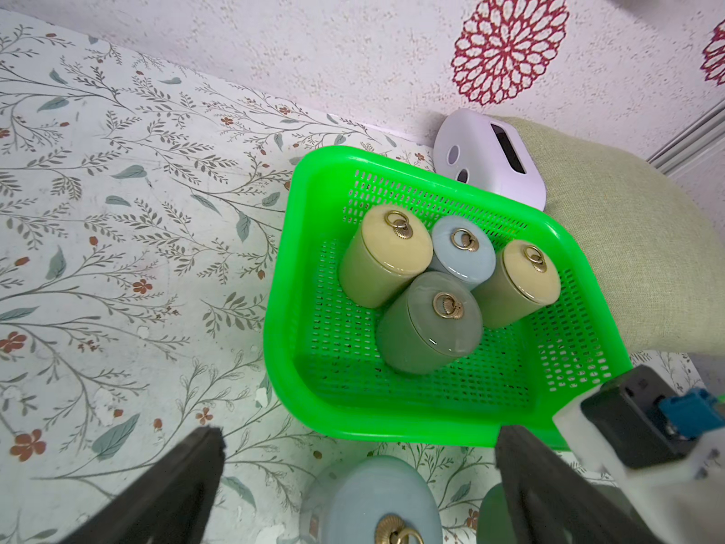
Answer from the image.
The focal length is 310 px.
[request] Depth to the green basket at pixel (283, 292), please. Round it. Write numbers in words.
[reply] Nine inches
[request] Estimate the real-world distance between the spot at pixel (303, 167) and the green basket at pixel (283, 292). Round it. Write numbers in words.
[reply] Five inches
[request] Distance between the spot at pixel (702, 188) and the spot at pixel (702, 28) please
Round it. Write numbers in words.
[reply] Twelve inches
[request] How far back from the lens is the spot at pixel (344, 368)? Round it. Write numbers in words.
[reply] Twelve inches
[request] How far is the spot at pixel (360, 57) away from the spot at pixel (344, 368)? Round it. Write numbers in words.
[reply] Seventeen inches
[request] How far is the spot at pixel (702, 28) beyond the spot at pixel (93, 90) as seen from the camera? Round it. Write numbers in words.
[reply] Three inches
